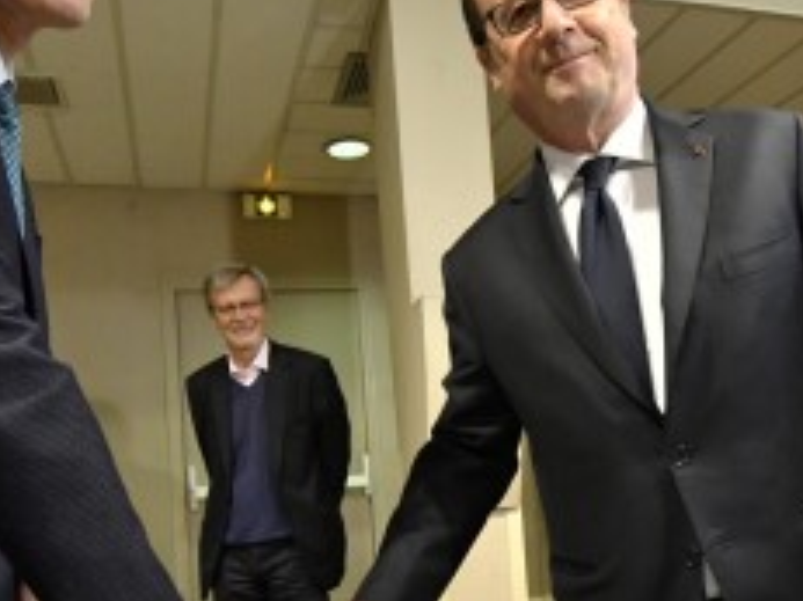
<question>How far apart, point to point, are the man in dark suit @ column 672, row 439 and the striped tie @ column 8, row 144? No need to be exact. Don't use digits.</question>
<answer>seventy-six centimetres</answer>
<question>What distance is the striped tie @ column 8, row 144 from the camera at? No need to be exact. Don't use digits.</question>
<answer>one hundred twenty centimetres</answer>
